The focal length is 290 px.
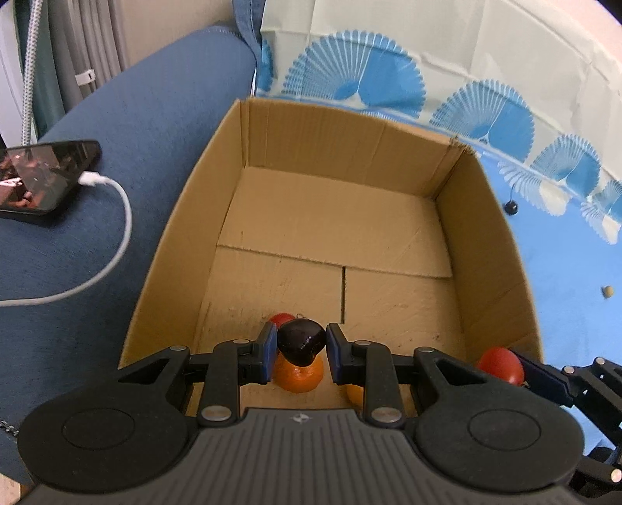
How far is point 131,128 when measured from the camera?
0.21m

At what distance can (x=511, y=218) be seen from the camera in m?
0.41

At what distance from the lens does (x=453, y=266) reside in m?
0.31

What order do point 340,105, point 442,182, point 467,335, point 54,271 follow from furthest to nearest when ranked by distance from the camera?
point 340,105
point 442,182
point 467,335
point 54,271

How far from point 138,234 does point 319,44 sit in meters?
0.45

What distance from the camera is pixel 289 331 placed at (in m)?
0.14

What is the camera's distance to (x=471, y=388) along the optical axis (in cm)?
6.3

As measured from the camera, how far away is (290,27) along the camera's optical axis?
1.283ft

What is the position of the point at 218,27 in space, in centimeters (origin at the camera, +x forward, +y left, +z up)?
(41.2, 16.6, 45.4)

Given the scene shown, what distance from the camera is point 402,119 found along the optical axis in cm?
49.8

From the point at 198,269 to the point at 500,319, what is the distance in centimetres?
27.3

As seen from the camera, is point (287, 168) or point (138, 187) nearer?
point (138, 187)

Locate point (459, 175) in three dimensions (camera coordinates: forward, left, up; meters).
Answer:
(0.308, -0.192, 0.103)

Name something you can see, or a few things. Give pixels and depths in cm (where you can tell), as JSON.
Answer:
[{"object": "dark plum", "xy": [301, 341], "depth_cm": 13.7}, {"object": "orange", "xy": [299, 379], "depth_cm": 20.5}, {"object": "phone", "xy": [42, 175]}]

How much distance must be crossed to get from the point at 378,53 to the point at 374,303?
1.454 feet

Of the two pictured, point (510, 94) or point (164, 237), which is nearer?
point (164, 237)

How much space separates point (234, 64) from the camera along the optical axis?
1.203ft

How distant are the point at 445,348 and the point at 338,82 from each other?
1.559ft
